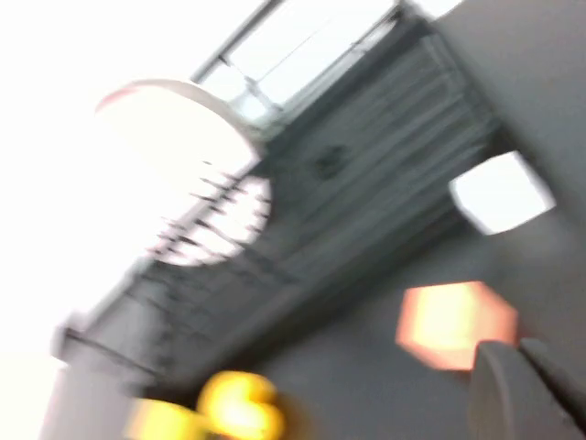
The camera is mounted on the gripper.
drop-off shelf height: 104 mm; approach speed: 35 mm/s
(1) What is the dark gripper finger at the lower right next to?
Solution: a pinkish-orange block
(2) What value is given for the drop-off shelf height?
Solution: The drop-off shelf height is 104 mm.
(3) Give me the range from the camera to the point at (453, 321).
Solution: approximately 30.4cm
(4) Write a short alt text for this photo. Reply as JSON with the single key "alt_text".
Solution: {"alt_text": "Blurry, tilted view of a dark surface with blocks, a yellow object, a dark rack and pale round shapes against bright light"}
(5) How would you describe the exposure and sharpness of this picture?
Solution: It is blurry, and the left side is badly overexposed.
